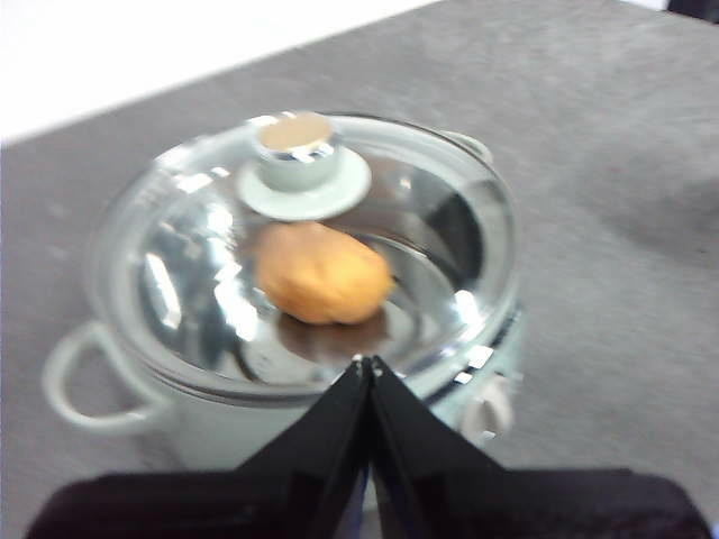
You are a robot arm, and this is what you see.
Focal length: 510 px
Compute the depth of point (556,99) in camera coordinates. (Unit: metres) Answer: I'd say 0.65 m.
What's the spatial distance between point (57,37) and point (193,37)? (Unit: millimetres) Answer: Best guess: 171 mm.
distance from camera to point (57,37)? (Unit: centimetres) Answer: 63 cm.
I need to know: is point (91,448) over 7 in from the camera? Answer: Yes.
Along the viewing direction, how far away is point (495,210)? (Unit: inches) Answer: Roughly 12 in.
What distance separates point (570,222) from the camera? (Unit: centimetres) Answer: Close to 49 cm.
